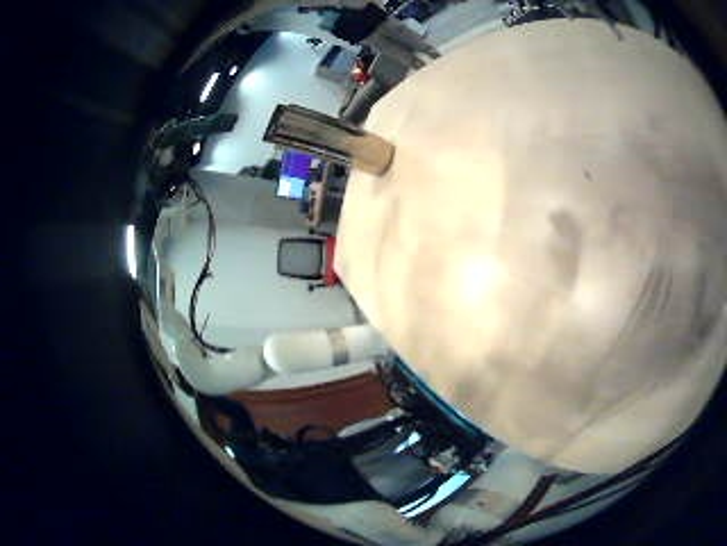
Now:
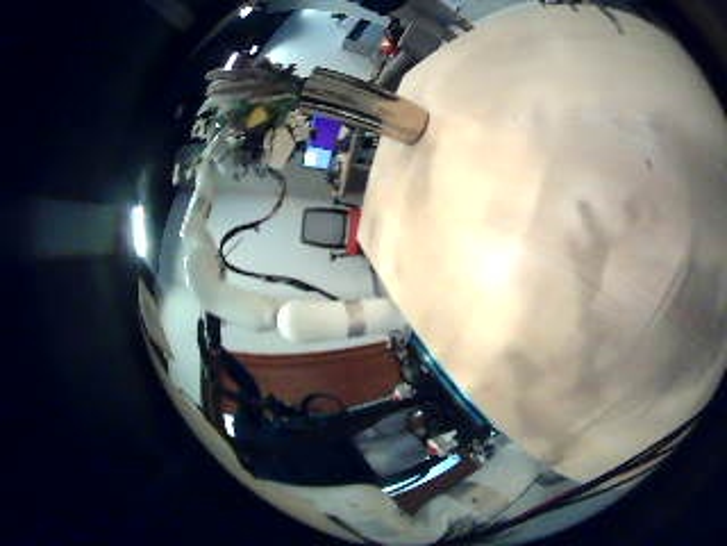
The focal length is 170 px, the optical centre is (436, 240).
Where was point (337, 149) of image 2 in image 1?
[310, 178]
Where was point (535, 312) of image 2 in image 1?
[500, 322]
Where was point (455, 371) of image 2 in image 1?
[438, 385]
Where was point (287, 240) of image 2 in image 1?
[264, 272]
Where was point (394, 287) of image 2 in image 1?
[373, 314]
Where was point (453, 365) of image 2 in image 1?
[435, 379]
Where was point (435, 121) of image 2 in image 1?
[401, 152]
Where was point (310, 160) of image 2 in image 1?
[284, 189]
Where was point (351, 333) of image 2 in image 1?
[335, 361]
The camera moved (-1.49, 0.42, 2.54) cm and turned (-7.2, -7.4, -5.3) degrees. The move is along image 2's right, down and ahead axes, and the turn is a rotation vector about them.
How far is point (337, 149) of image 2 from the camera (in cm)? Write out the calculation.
In image 1: (310, 178)
Lens distortion: too large to triangulate
Depth ≈ 166.9 cm
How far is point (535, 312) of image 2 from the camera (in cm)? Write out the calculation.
In image 1: (500, 322)
Lens distortion: too large to triangulate
Depth ≈ 16.4 cm
